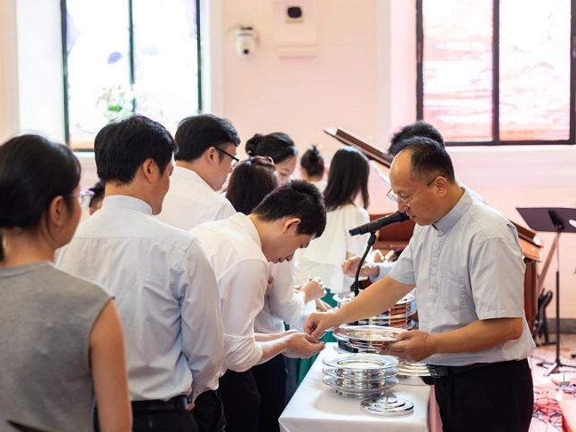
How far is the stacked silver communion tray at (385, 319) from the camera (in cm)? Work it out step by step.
Endpoints: (337, 307), (416, 308)
Real span ≈ 33.5 cm
Span in pixels = √((416 - 337)² + (308 - 307)²) = 79 px
Focal length ≈ 860 px
Depth = focal length · real span / span in pixels = 860 · 33.5 / 79 = 364.7 cm
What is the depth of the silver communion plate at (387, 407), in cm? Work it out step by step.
Endpoints: (360, 405), (414, 405)
Real span ≈ 17.8 cm
Span in pixels = 414 - 360 = 54 px
Depth = focal length · real span / span in pixels = 860 · 17.8 / 54 = 283.5 cm
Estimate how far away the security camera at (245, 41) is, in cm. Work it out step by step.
Endpoints: (246, 25), (246, 56)
Real span ≈ 26.9 cm
Span in pixels = 56 - 25 = 31 px
Depth = focal length · real span / span in pixels = 860 · 26.9 / 31 = 746.3 cm
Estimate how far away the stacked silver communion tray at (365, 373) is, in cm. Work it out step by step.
Endpoints: (323, 374), (397, 374)
Real span ≈ 26.3 cm
Span in pixels = 397 - 323 = 74 px
Depth = focal length · real span / span in pixels = 860 · 26.3 / 74 = 305.6 cm
